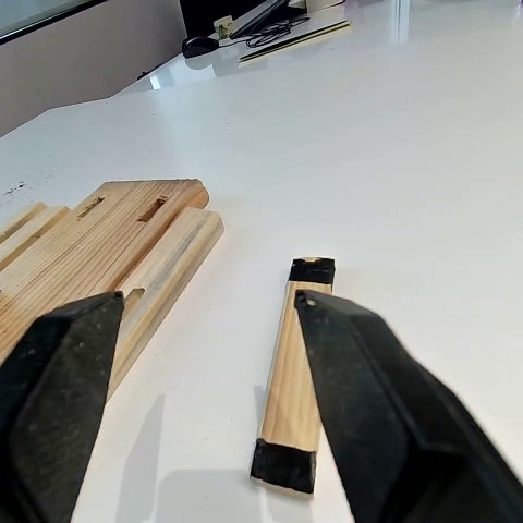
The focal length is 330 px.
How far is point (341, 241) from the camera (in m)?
0.22
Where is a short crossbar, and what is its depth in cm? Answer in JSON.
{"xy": [299, 371], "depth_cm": 15.1}
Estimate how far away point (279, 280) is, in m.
0.21
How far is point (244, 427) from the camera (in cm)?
15.2
